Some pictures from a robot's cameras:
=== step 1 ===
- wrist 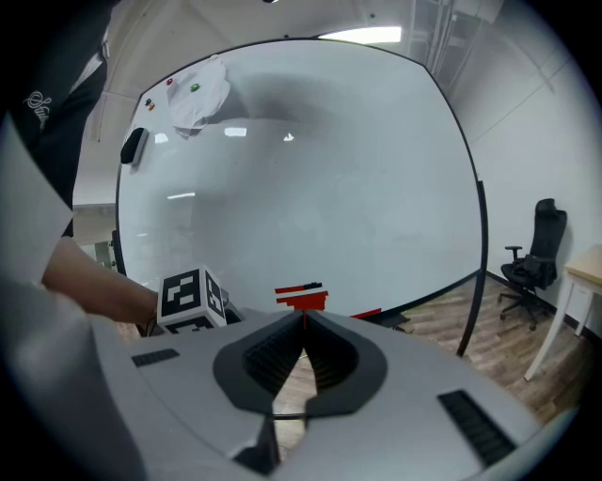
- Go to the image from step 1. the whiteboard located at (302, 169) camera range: 26 centimetres
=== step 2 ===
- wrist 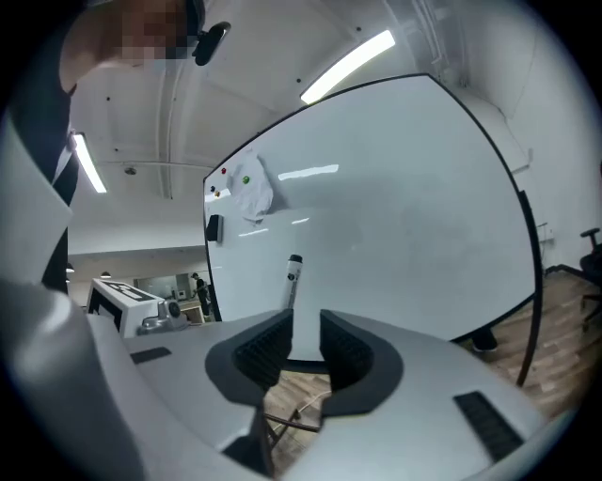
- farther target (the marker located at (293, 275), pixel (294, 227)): pixel (294, 227)
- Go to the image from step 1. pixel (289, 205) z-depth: 26 centimetres
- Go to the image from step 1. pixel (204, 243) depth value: 26 centimetres
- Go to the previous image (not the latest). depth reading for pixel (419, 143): 26 centimetres
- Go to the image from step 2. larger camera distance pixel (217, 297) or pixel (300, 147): pixel (217, 297)
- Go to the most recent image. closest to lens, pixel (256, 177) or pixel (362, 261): pixel (362, 261)
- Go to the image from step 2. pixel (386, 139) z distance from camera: 33 centimetres
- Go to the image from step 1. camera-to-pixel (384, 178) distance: 27 centimetres
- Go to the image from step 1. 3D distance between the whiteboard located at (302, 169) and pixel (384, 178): 17 centimetres
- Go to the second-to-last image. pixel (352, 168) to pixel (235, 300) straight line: 36 centimetres
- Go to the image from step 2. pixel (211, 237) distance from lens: 54 centimetres
